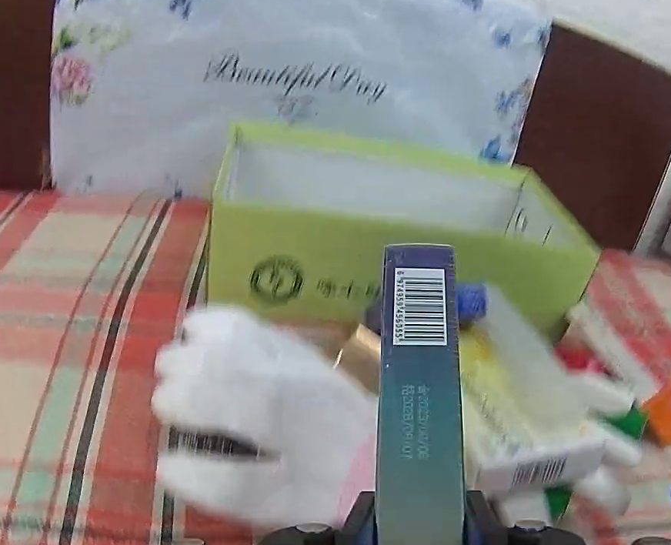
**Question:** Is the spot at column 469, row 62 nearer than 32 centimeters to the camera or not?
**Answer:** no

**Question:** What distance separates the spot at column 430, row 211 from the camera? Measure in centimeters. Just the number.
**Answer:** 53.4

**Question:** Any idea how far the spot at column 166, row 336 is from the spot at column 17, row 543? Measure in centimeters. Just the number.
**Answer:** 17.5

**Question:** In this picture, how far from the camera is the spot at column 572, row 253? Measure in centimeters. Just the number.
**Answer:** 39.4

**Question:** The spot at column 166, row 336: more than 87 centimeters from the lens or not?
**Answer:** no

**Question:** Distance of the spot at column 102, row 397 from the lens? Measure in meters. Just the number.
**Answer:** 0.310

